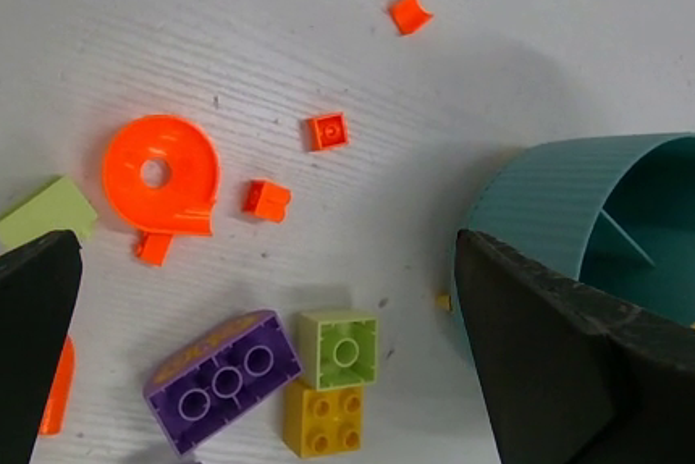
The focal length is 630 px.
(1) Find the left/right offset of the purple brick at (241,361) relative to the tips of the gripper. (in mm)
Solution: 13 mm to the left
(2) lateral delta fingertips to the yellow brick at (324,417)
(in mm)
Solution: 22 mm to the right
(3) Does the lime green brick at (335,337) lie closer than 290 mm to the tips of the claw? Return a boolean.
Solution: True
(4) Given the gripper's current pointing direction, how far ahead of the fingertips is the purple brick at (241,361)? (in mm)
Solution: Roughly 26 mm
(5) What's the forward offset of the yellow brick at (324,417) from the fingertips along the tool axis? (in mm)
Solution: Roughly 13 mm
